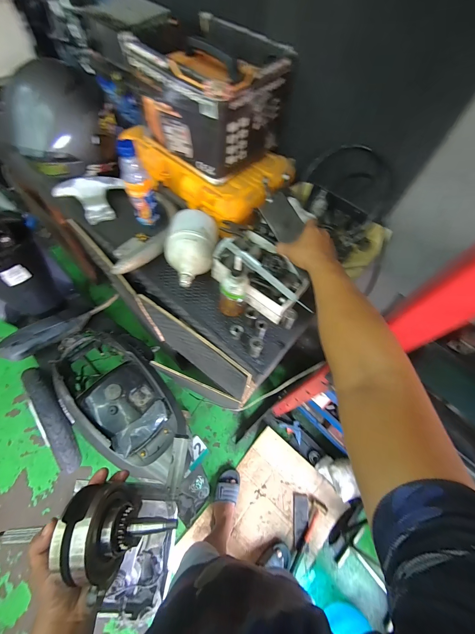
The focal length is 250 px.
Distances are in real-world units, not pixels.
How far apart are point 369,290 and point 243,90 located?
0.511 metres

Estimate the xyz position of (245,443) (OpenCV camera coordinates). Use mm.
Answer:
(41, 671, 1305)

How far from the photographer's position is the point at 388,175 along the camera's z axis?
61.4 centimetres

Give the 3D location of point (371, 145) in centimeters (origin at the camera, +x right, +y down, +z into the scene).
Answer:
(33.0, -42.1, 60.5)

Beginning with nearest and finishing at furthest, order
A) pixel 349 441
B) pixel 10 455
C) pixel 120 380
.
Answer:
pixel 349 441 → pixel 120 380 → pixel 10 455

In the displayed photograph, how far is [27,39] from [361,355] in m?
1.548

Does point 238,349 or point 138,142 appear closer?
point 238,349

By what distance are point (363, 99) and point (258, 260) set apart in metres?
0.445

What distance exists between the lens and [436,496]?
0.614ft

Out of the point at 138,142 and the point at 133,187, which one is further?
the point at 138,142

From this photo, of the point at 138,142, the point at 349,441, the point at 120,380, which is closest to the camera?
the point at 349,441

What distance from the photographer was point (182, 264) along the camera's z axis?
57.7cm

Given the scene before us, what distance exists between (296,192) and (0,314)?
1502 millimetres

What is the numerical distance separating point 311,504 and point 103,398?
3.581ft

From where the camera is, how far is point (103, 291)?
5.777 ft

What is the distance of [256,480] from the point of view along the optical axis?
123.4 centimetres

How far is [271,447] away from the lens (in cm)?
127.8

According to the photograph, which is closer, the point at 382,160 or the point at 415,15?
the point at 415,15

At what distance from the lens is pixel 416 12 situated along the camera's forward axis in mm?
454

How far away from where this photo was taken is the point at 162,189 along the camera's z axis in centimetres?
75.3

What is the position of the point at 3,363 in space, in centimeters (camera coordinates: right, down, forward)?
(-136.8, 27.2, 144.1)

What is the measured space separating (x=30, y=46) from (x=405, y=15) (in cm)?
127.8

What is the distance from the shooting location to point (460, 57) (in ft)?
1.452
